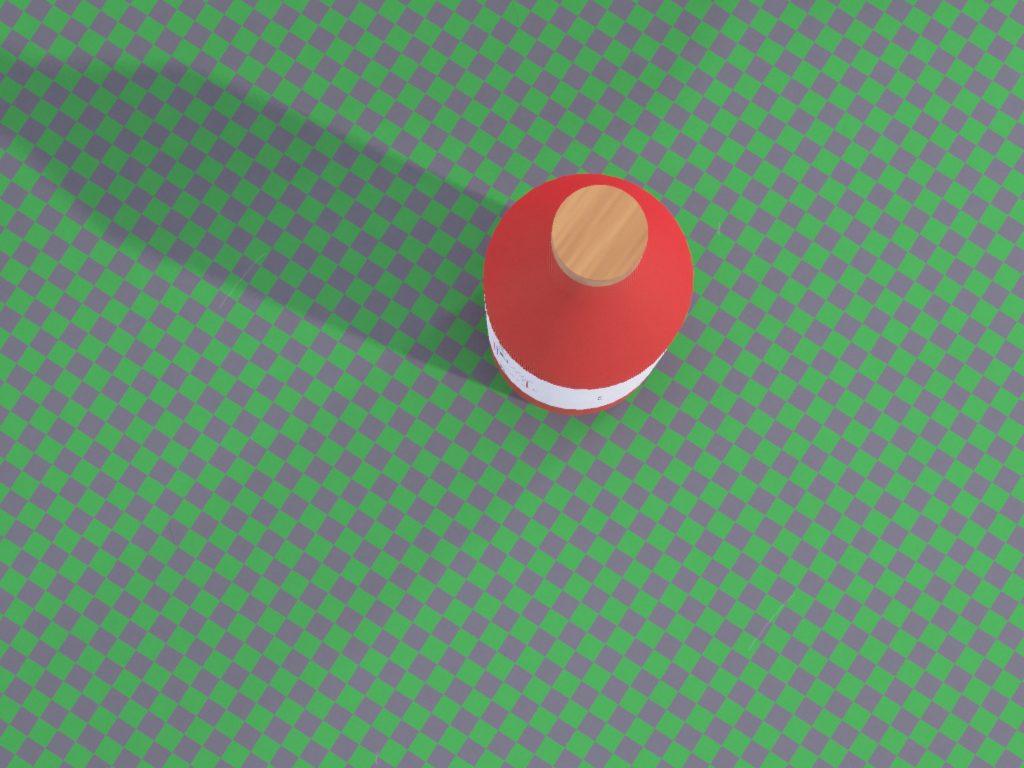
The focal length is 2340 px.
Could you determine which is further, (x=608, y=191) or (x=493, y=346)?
(x=493, y=346)

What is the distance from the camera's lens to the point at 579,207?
72.9 centimetres

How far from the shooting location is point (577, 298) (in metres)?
0.781

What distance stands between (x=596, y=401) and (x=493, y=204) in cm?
12.9

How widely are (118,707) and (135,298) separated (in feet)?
0.587

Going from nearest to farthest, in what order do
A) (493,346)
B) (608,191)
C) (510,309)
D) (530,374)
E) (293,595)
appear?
(608,191), (510,309), (530,374), (493,346), (293,595)

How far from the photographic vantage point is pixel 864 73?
3.403 ft

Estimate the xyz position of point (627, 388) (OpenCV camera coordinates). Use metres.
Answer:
(0.046, 0.002, 0.934)

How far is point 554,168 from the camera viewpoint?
1.034m

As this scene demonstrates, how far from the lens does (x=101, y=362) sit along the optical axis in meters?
1.027

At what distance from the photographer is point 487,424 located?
102.5cm

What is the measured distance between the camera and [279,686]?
1016 mm

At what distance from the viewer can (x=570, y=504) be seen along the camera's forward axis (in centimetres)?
102.3

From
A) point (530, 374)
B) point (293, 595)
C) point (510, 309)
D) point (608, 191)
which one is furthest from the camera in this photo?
point (293, 595)

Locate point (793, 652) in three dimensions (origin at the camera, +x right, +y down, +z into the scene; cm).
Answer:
(12.3, 11.7, 101.8)

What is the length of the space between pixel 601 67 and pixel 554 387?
0.686 feet

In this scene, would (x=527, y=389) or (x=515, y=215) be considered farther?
(x=527, y=389)

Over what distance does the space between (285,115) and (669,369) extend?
204 millimetres

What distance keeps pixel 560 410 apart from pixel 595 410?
0.61 inches

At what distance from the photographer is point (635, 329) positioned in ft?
2.674

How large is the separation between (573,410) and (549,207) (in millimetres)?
194

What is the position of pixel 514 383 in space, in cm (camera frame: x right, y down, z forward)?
(0.1, 0.0, 98.4)

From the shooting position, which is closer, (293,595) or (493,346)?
(493,346)
